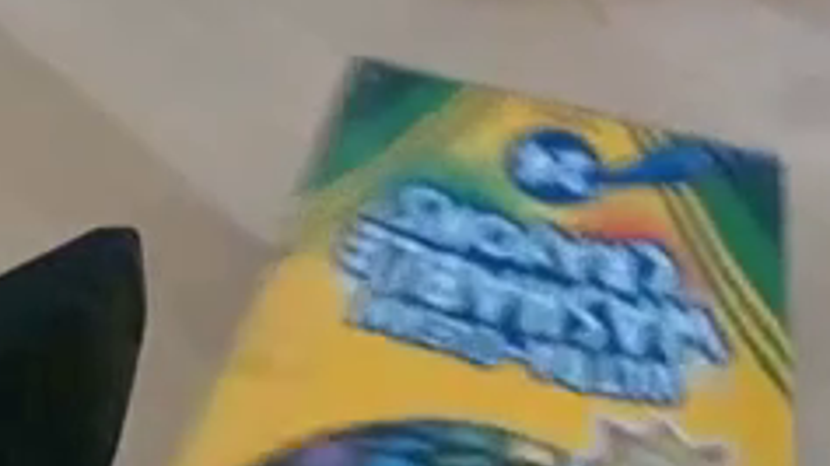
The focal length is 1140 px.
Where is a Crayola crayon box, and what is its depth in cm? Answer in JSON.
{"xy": [495, 383], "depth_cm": 14.2}
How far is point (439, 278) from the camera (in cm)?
15.4
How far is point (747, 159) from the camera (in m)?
0.179
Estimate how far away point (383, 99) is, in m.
0.180
